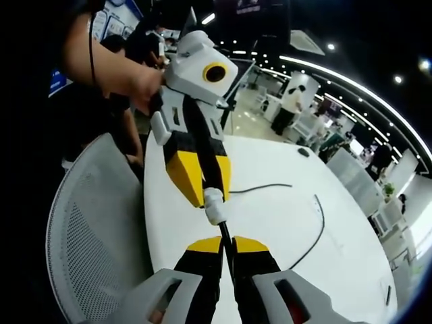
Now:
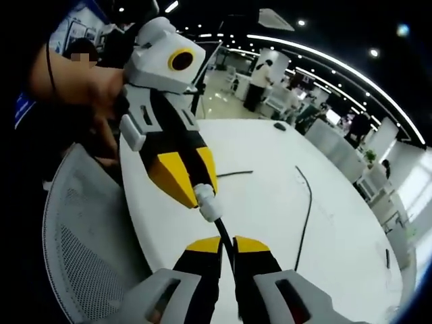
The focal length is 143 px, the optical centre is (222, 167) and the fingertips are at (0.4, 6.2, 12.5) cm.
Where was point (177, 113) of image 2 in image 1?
[205, 121]
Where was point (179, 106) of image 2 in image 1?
[209, 115]
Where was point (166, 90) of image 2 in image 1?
[198, 98]
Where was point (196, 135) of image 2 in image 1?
[219, 144]
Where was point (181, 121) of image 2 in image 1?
[207, 128]
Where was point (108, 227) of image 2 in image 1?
[120, 218]
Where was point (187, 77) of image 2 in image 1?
[218, 90]
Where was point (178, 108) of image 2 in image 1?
[207, 116]
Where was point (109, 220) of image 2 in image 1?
[122, 212]
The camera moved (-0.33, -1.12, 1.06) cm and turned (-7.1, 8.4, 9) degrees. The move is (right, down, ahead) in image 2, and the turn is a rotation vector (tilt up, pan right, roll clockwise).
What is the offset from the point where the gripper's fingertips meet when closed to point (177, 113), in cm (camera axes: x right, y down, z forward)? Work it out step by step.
Same point in image 1: (205, 121)
Lens distortion: small
With the camera's turn undone = (205, 121) rotated by (7.1, -8.4, -9) degrees = (173, 104)
Shift in y = 104 - 113 = -9 px, too small to triangulate
Depth by eye ≈ 13.4 cm
Right of the camera ≈ -4.6 cm
Down from the camera ≈ -5.5 cm
Offset = (right, down, depth) - fingertips = (-4.6, -5.5, 13.4) - (0.4, 6.2, 12.5) = (-5.0, -11.7, 0.9) cm
Is that point where the fingertips would close? no
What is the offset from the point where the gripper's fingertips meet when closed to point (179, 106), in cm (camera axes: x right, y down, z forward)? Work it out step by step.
Same point in image 1: (209, 115)
Lens distortion: small
With the camera's turn undone = (209, 115) rotated by (7.1, -8.4, -9) degrees = (176, 97)
Shift in y = 97 - 106 = -9 px, too small to triangulate
Depth by eye ≈ 14.5 cm
Right of the camera ≈ -4.8 cm
Down from the camera ≈ -6.8 cm
Offset = (right, down, depth) - fingertips = (-4.8, -6.8, 14.5) - (0.4, 6.2, 12.5) = (-5.2, -13.0, 2.0) cm
Is that point where the fingertips would close? no
